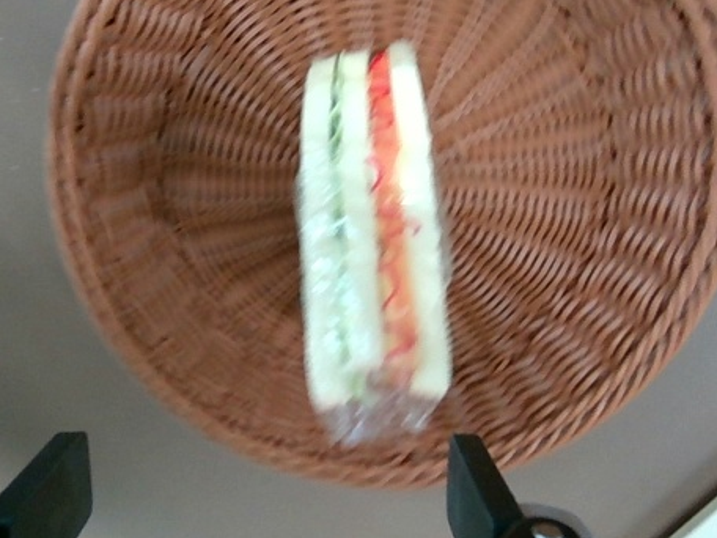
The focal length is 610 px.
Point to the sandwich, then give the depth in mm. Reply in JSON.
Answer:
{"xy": [376, 288], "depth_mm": 217}

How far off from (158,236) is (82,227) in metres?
0.044

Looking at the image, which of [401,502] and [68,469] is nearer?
[68,469]

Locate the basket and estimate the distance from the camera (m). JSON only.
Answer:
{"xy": [128, 257], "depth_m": 0.289}

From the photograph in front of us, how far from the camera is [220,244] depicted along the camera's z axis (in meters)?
0.309

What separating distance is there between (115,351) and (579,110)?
245 millimetres

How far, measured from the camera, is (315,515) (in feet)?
1.246

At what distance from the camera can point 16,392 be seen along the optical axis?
353mm

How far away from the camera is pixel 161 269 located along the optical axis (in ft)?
0.992

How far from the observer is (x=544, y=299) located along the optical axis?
0.316 m

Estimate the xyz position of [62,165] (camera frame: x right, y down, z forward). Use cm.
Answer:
(-12.7, -4.4, 25.2)

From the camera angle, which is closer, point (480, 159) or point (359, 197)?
point (359, 197)

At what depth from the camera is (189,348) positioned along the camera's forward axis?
30.5 cm

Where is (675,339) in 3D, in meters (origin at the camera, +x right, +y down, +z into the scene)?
(0.138, 0.030, 0.276)

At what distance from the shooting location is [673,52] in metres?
0.246

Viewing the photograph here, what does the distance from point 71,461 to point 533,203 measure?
9.22 inches

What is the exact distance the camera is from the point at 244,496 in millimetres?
376

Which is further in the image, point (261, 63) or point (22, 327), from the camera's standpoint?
point (22, 327)

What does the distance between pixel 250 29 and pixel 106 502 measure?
300 mm
